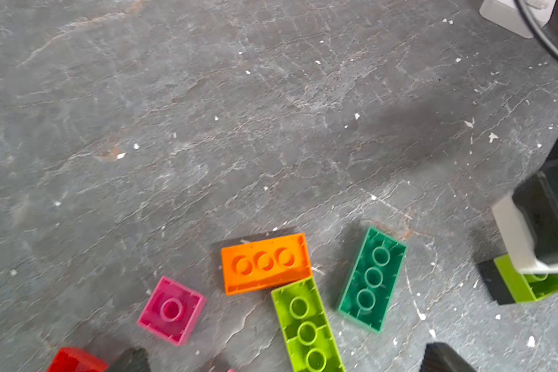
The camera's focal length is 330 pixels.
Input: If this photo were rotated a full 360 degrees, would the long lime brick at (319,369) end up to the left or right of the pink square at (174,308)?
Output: Right
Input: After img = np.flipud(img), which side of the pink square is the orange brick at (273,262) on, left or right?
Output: Right
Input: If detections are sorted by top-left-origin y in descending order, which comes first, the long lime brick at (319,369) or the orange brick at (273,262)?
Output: The long lime brick
